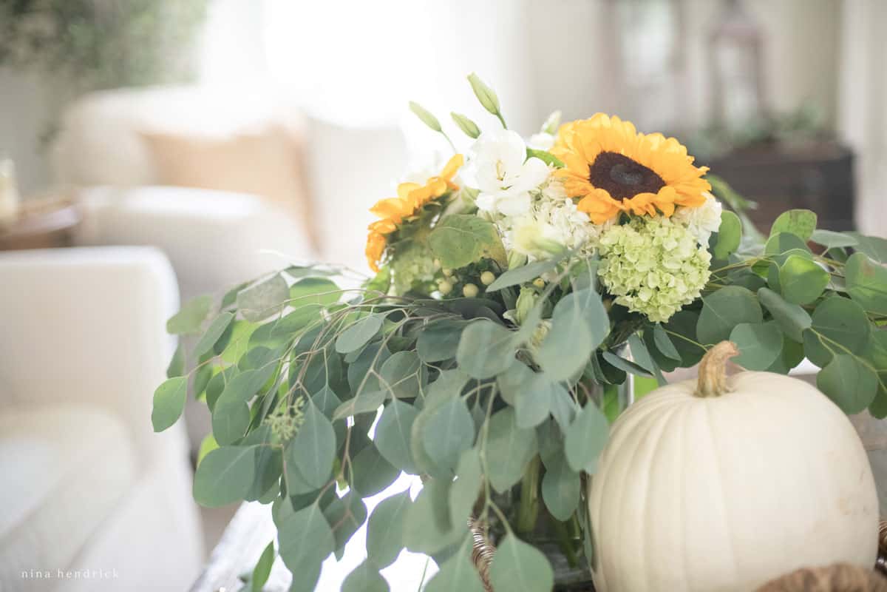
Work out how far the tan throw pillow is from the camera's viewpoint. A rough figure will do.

about 8 ft

